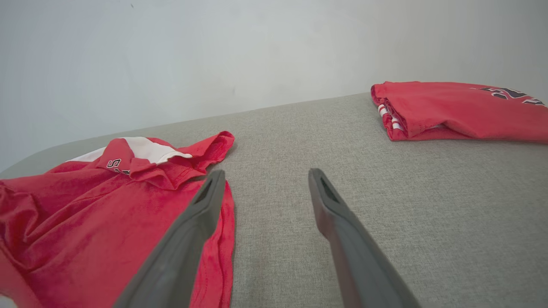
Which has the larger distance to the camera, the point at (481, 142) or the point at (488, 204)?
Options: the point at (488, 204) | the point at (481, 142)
the point at (481, 142)
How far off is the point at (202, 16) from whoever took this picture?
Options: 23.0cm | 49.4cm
49.4cm
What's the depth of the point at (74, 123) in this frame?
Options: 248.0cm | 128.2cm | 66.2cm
66.2cm
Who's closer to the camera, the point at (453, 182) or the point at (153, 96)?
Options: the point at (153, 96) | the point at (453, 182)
the point at (453, 182)
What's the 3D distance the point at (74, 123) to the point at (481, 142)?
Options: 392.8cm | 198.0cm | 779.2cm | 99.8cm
99.8cm
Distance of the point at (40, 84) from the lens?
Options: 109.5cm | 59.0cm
59.0cm
